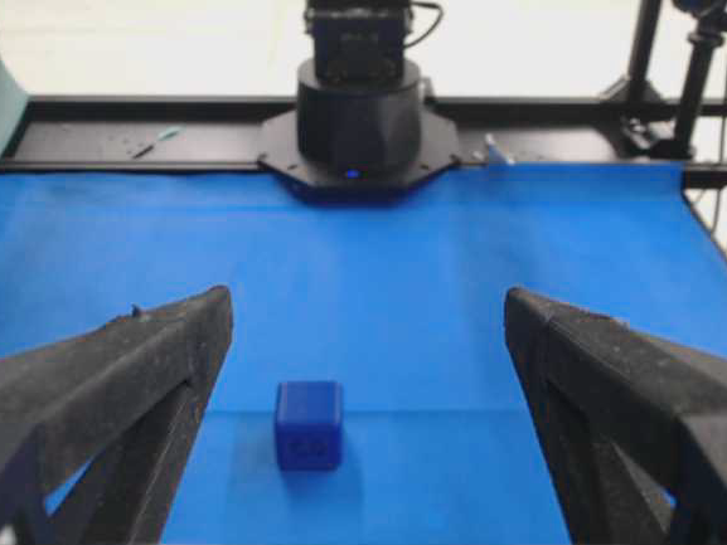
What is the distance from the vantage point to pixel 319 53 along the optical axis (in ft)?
2.45

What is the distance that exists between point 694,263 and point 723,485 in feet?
2.12

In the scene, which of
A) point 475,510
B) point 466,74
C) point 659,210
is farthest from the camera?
point 466,74

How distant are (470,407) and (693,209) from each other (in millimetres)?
352

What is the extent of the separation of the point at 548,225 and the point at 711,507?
66.0cm

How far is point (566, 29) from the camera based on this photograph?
2871mm

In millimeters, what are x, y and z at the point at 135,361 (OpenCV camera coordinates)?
(-33, 13, 115)

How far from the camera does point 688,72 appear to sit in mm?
837

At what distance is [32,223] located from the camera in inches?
28.60

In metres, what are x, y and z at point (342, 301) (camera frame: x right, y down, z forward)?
(-0.017, 0.023, 0.637)

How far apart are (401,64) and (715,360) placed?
0.68 metres

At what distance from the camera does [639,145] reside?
0.87m

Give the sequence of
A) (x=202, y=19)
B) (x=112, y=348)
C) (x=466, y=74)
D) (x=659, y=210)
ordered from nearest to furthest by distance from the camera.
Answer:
(x=112, y=348)
(x=659, y=210)
(x=466, y=74)
(x=202, y=19)

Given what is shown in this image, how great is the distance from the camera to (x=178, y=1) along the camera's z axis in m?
3.20

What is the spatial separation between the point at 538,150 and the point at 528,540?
512 mm

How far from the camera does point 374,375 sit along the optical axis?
566 mm

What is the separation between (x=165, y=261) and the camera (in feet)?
2.23

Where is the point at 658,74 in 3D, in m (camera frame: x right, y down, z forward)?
(0.385, -0.259, 1.051)

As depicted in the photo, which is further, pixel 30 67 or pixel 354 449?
pixel 30 67

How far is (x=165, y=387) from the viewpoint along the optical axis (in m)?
0.13

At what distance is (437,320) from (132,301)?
24.1 centimetres

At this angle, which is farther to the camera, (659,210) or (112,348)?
(659,210)

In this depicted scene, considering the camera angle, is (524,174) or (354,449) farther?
(524,174)
